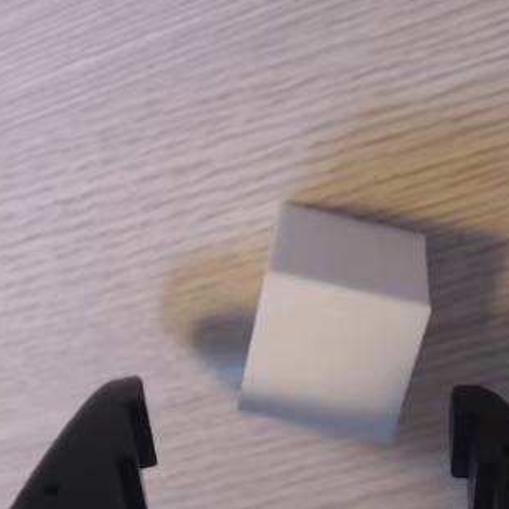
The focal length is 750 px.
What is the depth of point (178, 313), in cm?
14.8
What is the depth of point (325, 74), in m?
0.132
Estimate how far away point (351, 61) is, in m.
0.132
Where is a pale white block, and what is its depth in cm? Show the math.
Position in the image: (336, 333)
Endpoints: (258, 305), (420, 342)
Size in the image = sqrt((420 - 258)**2 + (342 - 305)**2) = 166 px
Real size ~ 2.5 cm
Distance from the camera = focal length * real size / size in the image = 750 * 2.5 / 166 = 11.3 cm
